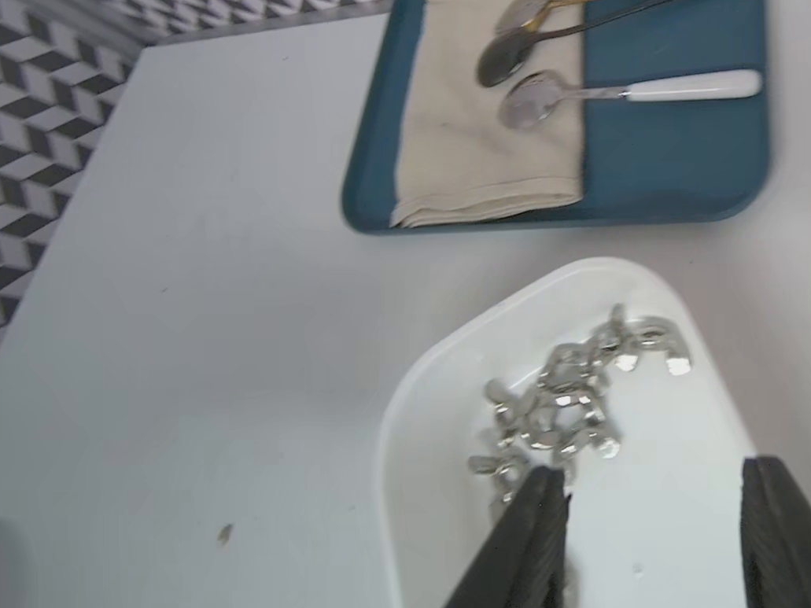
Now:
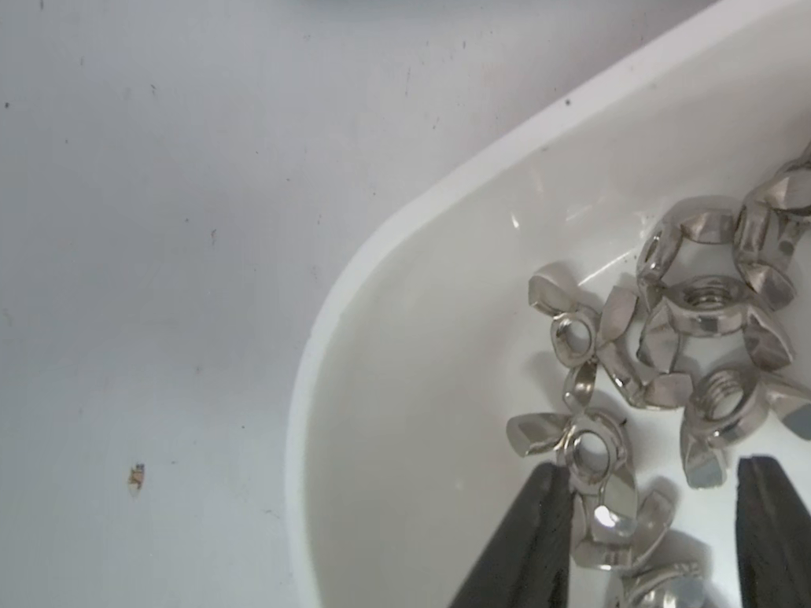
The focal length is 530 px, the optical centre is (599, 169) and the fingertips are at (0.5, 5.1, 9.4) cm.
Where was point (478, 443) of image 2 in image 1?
[448, 468]
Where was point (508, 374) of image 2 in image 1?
[469, 439]
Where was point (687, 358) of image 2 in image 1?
[557, 423]
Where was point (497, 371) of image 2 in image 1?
[464, 438]
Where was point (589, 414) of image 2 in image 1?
[510, 456]
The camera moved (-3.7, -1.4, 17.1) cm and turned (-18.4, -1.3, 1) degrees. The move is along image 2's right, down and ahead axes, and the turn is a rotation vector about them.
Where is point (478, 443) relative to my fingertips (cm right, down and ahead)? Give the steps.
Match in image 1: (448, 468)
Lens distortion: small, but non-square pixels can throw off triangulation
Estimated depth ~ 13.3 cm
Right of the camera ~ -3.1 cm
Down from the camera ~ 6.4 cm
From the fingertips = (right, down, depth) - fingertips = (-3.1, 6.4, 13.3) - (0.5, 5.1, 9.4) = (-3.6, 1.3, 3.9) cm
Would the fingertips close on that exact spot? no
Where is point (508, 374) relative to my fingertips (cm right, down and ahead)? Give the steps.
Match in image 1: (469, 439)
Lens distortion: small, but non-square pixels can throw off triangulation
Estimated depth ~ 14.5 cm
Right of the camera ~ -2.5 cm
Down from the camera ~ 5.2 cm
From the fingertips = (right, down, depth) - fingertips = (-2.5, 5.2, 14.5) - (0.5, 5.1, 9.4) = (-3.0, 0.1, 5.1) cm
Would the fingertips close on that exact spot? no
